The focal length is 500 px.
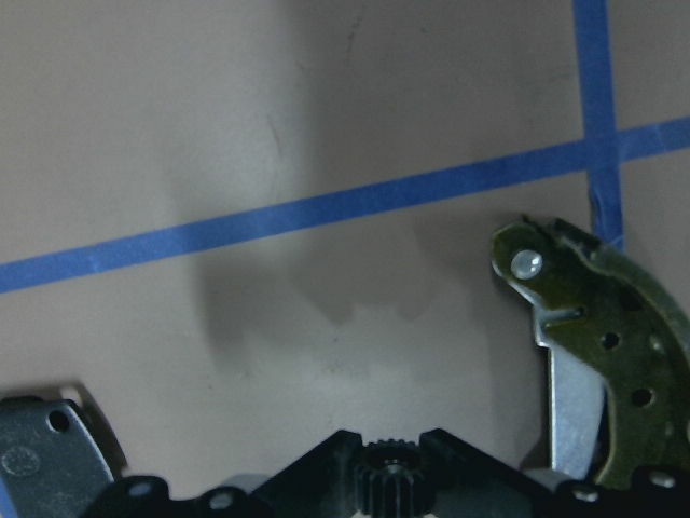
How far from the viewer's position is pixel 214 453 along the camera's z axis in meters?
0.192

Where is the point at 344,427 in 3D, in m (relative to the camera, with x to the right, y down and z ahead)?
(-0.001, 0.063, 0.190)

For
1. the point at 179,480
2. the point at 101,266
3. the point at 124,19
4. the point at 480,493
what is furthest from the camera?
the point at 179,480

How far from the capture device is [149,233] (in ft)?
0.540

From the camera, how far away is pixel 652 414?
169 millimetres

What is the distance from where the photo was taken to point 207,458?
0.193 metres

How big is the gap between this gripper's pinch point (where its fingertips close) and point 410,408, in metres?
0.030

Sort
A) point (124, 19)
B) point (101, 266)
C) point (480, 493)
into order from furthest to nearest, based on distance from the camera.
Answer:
point (101, 266) → point (124, 19) → point (480, 493)

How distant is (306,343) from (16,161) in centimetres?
11.0

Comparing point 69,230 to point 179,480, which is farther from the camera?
point 179,480

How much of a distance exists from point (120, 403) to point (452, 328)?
12.5cm

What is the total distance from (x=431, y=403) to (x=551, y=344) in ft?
0.162

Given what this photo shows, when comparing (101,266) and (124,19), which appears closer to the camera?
(124,19)

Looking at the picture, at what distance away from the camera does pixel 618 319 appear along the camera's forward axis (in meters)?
0.159

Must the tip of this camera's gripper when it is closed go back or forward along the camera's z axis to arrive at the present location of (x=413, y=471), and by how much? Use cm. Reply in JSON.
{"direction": "back", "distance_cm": 4.1}

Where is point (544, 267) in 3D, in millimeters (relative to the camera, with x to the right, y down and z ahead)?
(60, 2, 151)

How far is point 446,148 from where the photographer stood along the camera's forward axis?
0.519 ft

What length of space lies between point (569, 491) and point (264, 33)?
0.464ft

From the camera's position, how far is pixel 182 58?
0.148 meters

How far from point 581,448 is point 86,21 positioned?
214mm

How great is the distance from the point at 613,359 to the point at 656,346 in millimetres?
13

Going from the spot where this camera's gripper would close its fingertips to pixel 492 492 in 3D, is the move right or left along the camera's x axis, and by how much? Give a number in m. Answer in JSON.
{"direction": "right", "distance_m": 0.019}

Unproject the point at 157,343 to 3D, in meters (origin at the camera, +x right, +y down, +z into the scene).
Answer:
(-0.067, 0.029, 0.177)

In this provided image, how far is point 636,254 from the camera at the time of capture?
0.562ft

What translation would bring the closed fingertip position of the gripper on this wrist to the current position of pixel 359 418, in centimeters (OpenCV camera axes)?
(-0.8, 0.2, 2.9)

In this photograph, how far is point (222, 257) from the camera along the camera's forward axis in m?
0.168

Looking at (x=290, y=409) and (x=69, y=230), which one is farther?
(x=290, y=409)
